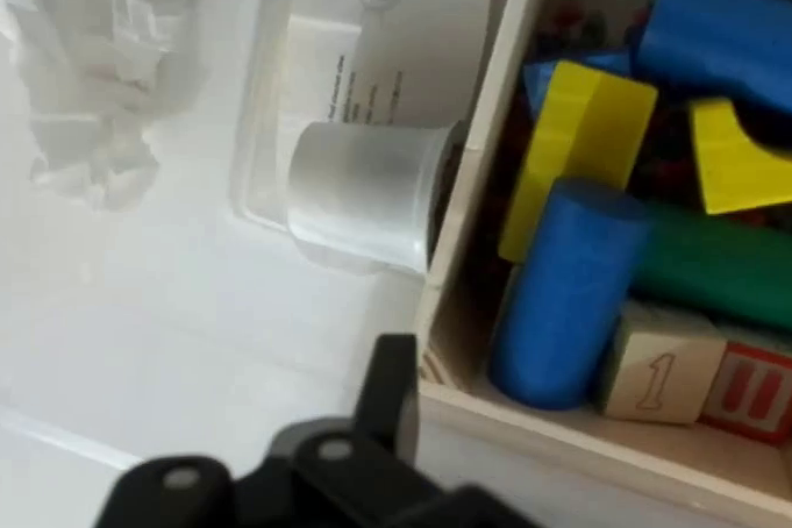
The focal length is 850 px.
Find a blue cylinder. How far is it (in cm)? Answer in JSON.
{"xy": [570, 298], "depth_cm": 22.6}
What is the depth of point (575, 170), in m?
0.240
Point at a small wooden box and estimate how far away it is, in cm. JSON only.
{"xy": [634, 470], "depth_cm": 23.6}
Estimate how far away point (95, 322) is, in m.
0.325
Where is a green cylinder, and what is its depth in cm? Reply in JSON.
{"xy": [743, 272], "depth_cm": 24.2}
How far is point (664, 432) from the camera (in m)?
0.248
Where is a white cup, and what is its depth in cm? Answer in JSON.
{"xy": [366, 193], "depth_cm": 24.3}
